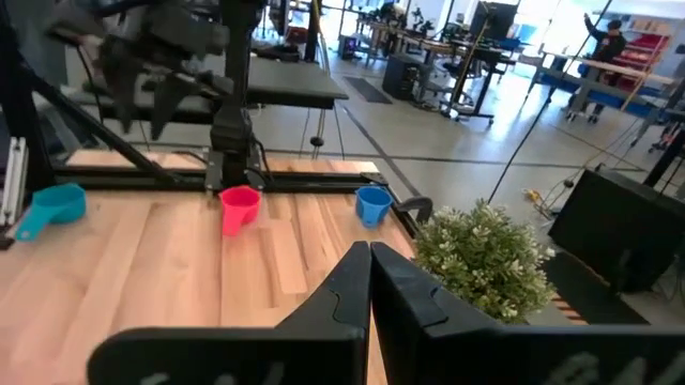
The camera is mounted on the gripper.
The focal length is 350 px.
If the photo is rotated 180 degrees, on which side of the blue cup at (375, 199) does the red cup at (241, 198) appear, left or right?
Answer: right
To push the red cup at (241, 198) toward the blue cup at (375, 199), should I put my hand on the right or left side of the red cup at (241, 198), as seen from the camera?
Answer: left
